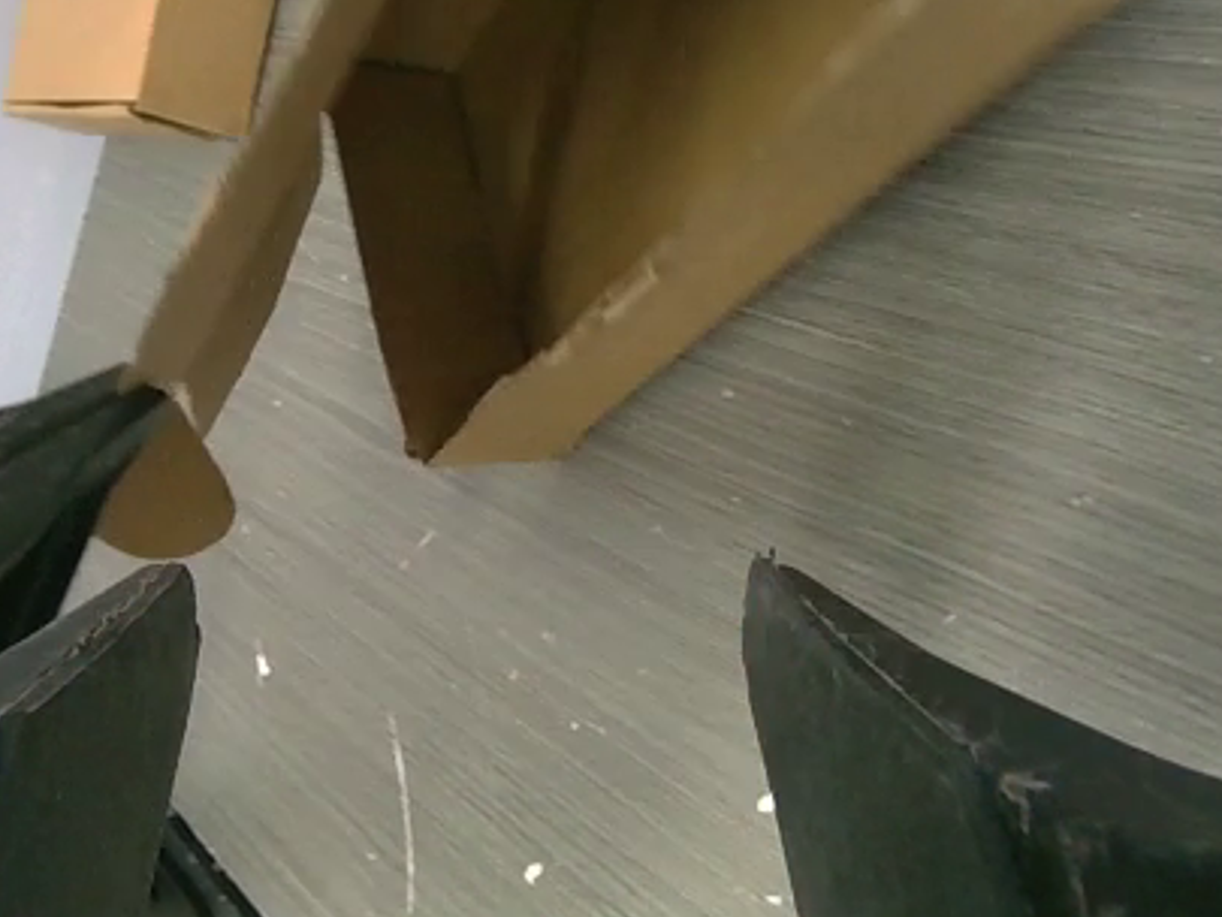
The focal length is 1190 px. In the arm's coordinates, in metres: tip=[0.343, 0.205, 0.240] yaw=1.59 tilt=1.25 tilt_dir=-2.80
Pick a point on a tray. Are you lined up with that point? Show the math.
Tray: pixel (734, 95)
Where the gripper would land if it went straight down: (1068, 658)
Error right in the picture ≈ -0.074 m
Error up in the picture ≈ 0.184 m
Picture right, in the arm's axes = (cos(yaw), sin(yaw)) = (cos(1.59), sin(1.59)) = (-0.019, 1.000)
Picture up, in the arm's axes = (-sin(yaw), cos(yaw)) = (-1.000, -0.019)
Move = error right × picture right + error up × picture up = -0.074 × (-0.019, 1.000) + 0.184 × (-1.000, -0.019) = (-0.183, -0.077) m
Target = tip + move = (0.343, 0.205) + (-0.183, -0.077) = (0.160, 0.128) m
Length of the move = √((-0.183)² + (-0.077)²) = 0.199 m
Lined up (within 0.02 m)? 0.199 ≥ 0.02, so no
